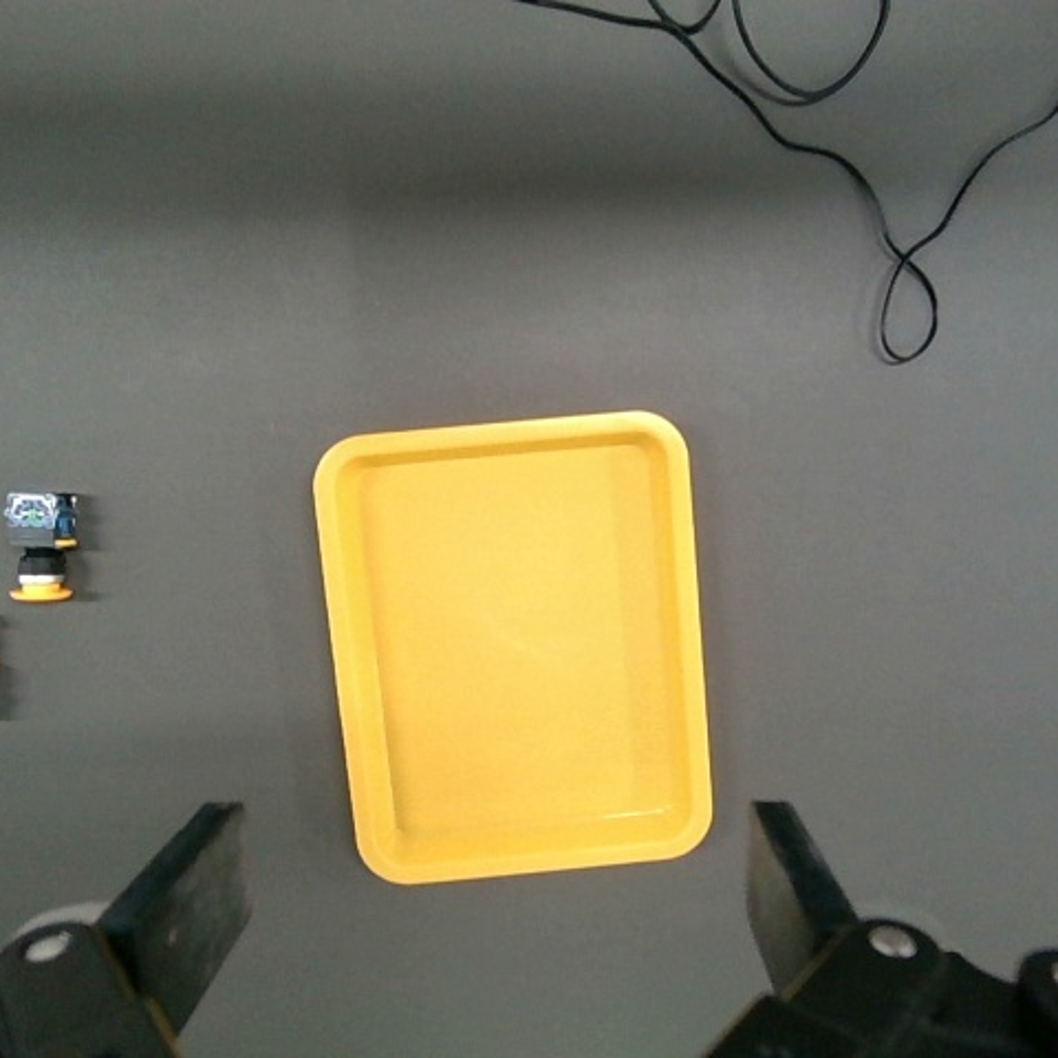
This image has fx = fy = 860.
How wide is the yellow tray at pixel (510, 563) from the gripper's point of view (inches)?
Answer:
10.4 in.
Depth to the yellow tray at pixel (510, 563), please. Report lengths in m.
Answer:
0.639 m.
